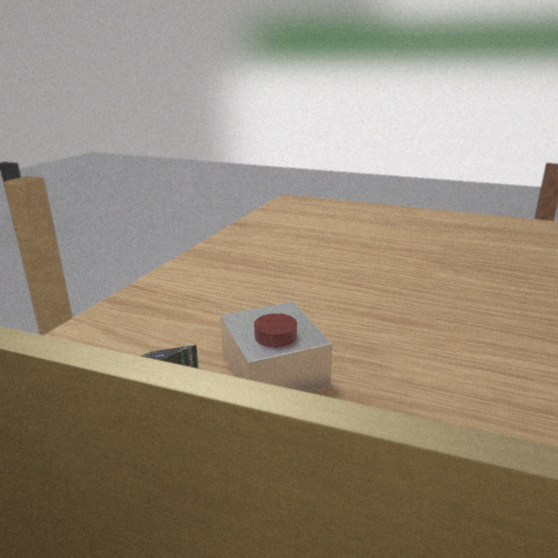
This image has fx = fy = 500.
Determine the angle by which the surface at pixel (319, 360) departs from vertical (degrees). 0 degrees
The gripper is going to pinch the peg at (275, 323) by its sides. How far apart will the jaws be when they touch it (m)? 0.026 meters
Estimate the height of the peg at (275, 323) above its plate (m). 0.009 meters
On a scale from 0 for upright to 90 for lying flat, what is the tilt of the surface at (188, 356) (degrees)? 0 degrees
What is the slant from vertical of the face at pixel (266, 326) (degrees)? 90 degrees
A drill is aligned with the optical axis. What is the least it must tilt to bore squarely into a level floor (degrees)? 66 degrees
